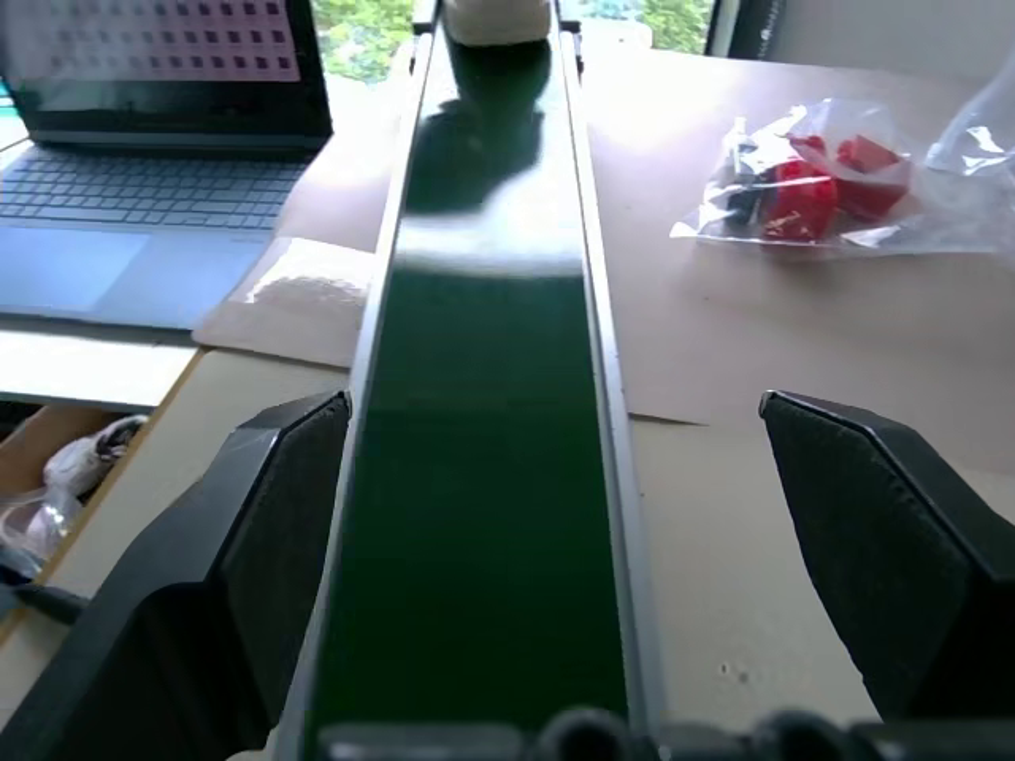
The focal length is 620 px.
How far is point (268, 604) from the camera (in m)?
0.068
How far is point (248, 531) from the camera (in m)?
0.064
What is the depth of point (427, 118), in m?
0.327
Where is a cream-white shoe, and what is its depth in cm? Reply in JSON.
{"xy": [478, 22], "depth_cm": 36.7}
